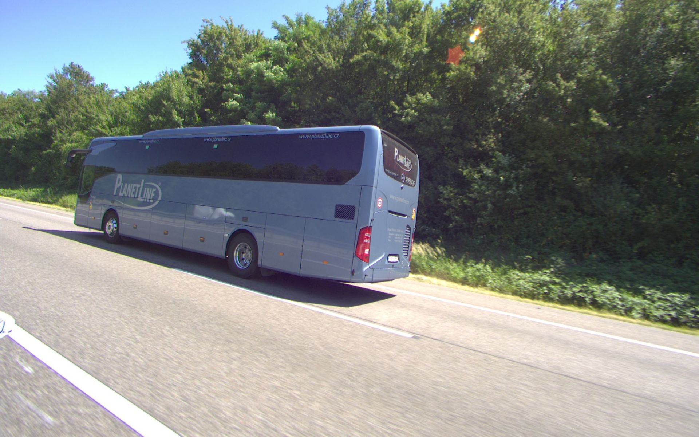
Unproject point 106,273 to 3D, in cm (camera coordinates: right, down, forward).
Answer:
(-502, 89, 737)

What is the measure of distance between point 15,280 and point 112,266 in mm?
2323

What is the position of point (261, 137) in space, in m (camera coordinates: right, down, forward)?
(-2.07, -2.02, 8.33)

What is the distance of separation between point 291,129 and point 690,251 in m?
14.9

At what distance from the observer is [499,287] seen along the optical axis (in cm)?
1315

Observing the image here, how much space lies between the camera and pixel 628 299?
1145cm

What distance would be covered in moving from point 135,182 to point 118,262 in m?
3.01

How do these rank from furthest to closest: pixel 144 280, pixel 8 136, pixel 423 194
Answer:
1. pixel 8 136
2. pixel 144 280
3. pixel 423 194

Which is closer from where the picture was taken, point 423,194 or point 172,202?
point 423,194

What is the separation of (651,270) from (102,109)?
143ft

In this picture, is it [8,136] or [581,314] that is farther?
[8,136]

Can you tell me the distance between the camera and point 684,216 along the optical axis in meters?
12.9

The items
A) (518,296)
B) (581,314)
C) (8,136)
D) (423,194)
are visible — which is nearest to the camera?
(423,194)

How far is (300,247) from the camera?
752 cm

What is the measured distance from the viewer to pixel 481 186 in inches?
623

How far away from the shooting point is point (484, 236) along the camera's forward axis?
16.1m

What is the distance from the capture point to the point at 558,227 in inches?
592

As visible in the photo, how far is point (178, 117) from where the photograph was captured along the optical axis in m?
26.8

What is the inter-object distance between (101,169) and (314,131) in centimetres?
866

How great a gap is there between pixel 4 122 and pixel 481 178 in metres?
67.1

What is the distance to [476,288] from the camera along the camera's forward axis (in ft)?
44.1

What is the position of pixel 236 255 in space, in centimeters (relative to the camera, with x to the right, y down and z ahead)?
(-270, 61, 849)

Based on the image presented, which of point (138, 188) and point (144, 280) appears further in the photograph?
point (138, 188)
